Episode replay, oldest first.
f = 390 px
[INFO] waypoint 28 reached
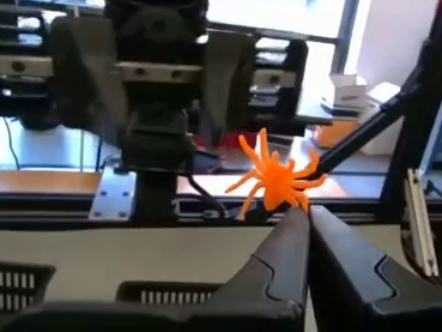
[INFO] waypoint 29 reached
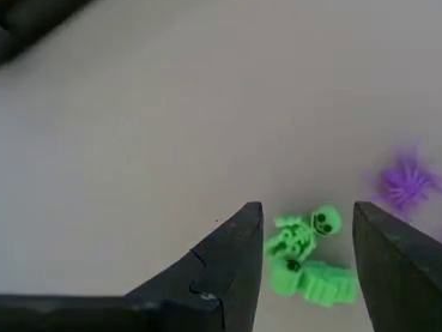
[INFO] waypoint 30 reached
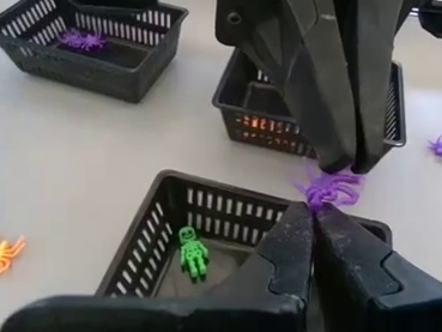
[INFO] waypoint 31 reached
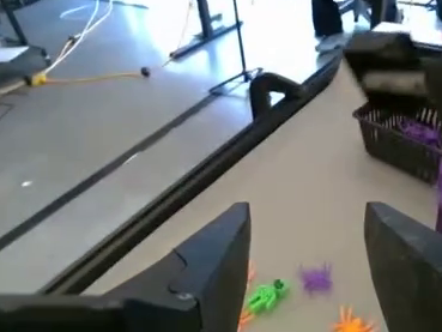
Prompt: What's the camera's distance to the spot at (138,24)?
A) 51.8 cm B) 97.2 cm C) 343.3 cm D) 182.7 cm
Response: C

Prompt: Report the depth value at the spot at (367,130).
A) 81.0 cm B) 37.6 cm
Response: B

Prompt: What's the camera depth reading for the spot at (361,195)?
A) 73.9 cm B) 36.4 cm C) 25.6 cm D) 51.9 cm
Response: B

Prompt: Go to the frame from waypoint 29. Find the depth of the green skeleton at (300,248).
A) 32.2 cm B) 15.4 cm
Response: B

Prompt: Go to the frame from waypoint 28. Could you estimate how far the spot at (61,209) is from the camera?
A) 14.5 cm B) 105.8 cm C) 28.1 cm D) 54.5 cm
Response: D

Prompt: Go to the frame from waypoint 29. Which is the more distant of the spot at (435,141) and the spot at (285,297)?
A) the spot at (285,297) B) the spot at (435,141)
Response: A

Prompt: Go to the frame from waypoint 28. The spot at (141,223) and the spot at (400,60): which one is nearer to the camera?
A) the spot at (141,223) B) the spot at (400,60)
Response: A

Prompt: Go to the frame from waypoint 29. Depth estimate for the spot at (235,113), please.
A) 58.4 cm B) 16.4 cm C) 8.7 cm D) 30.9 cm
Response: B

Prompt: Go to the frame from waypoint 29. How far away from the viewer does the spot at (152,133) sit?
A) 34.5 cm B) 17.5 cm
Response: B

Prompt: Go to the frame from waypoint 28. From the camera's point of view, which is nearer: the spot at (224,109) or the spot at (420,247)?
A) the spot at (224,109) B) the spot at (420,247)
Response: A

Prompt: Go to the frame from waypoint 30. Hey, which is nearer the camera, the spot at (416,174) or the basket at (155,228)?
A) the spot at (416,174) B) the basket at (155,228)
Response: B

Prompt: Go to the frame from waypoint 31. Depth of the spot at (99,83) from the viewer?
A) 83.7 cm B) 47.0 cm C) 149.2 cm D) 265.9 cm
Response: D

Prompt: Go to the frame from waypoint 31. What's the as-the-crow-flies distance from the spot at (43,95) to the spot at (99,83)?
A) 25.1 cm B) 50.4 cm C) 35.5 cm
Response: C

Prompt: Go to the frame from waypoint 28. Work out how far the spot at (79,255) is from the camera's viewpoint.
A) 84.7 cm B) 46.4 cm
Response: B

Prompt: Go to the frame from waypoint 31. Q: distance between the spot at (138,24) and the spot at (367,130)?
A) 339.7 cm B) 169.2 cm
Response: A

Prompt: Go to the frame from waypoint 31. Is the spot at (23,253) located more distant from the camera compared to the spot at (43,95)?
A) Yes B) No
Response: B

